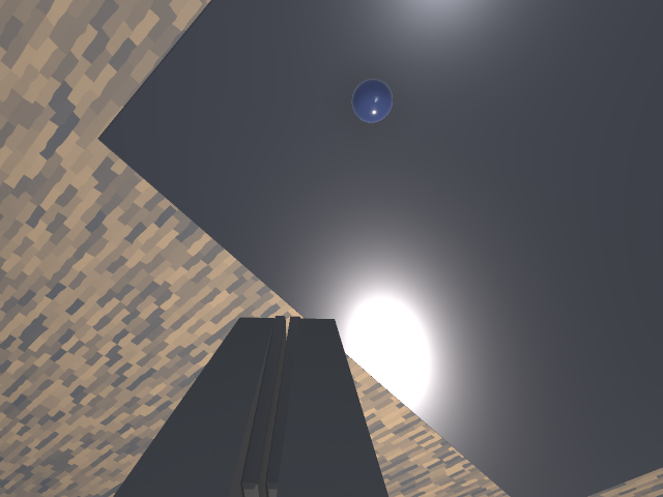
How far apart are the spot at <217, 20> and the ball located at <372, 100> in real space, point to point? 16.4 cm
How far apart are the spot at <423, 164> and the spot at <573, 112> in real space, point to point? 16.0 cm
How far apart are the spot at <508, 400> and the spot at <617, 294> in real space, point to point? 23.0 cm
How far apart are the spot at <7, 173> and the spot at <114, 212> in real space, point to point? 29.2 cm
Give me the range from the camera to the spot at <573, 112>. 37.9 cm
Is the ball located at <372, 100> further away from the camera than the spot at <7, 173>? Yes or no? No
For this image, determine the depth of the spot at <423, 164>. 40.4 cm
